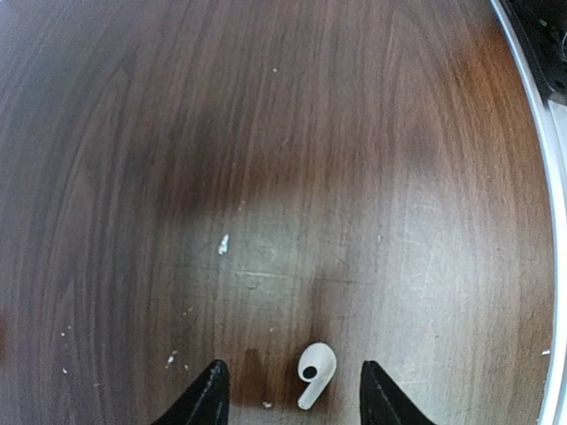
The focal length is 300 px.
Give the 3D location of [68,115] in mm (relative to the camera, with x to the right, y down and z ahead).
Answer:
(-155, -74, 159)

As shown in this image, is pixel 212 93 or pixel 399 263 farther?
pixel 212 93

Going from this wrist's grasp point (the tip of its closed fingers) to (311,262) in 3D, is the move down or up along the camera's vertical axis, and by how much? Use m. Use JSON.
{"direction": "up", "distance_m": 0.035}

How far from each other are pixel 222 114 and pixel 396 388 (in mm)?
146

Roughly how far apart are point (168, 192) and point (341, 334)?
0.107m

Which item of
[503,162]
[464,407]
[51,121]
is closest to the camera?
[464,407]

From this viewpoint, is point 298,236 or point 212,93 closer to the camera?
point 298,236

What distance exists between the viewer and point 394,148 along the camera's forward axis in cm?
14.1

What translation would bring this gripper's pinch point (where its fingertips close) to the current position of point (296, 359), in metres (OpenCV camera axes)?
(0.001, 0.007, 0.029)

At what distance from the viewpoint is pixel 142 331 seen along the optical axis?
127 millimetres

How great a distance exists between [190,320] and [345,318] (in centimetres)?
7.1

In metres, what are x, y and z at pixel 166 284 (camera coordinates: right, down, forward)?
(-0.059, 0.030, 0.132)

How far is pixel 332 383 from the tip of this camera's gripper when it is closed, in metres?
0.036

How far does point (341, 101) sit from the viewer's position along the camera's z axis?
0.487ft

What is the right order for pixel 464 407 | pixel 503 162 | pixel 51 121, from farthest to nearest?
1. pixel 51 121
2. pixel 503 162
3. pixel 464 407

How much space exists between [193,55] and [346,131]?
10.9 cm

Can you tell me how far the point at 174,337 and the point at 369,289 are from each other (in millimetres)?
93

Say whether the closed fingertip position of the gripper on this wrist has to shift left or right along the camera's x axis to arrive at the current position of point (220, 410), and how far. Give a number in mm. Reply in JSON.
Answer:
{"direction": "left", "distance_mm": 24}

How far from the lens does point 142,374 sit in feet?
0.401

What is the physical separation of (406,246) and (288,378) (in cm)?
8.0

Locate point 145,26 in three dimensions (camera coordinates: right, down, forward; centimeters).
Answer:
(-11.0, -14.7, 17.4)

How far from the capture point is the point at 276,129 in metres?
0.146

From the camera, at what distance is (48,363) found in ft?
0.406

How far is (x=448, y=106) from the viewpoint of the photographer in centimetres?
14.6

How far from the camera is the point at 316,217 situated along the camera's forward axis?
135mm

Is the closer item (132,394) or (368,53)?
(132,394)

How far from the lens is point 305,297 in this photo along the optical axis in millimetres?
128
